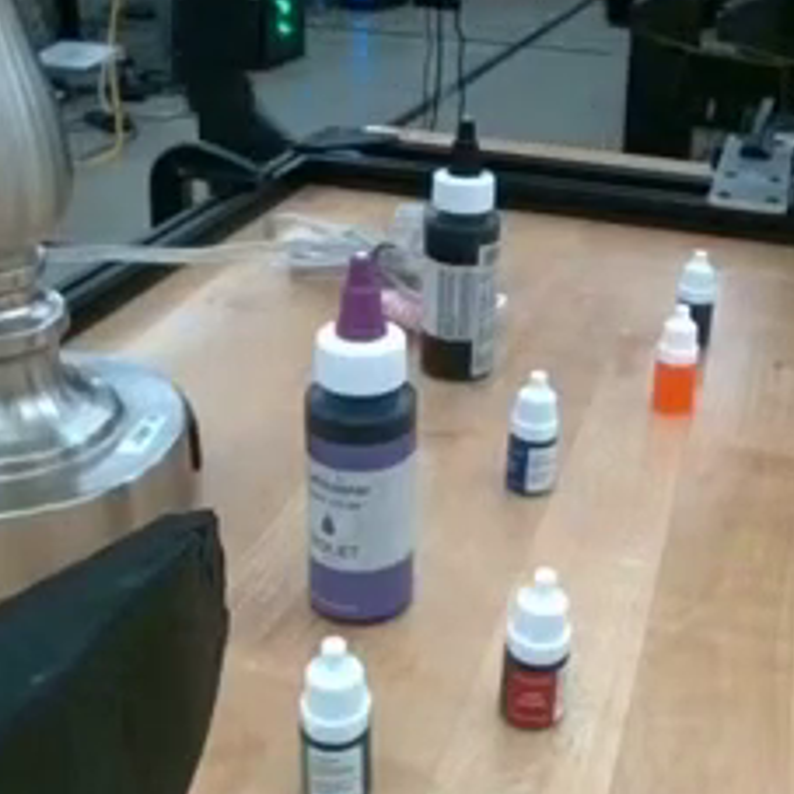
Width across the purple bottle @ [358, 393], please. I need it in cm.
It measures about 3.1 centimetres.
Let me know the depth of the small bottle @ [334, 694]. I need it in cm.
Maybe 28.2 centimetres.
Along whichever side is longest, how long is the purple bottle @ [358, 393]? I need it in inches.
That's around 4.5 inches.
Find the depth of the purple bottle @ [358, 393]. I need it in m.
0.329 metres.
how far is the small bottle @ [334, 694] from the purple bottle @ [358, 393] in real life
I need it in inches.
3.4 inches
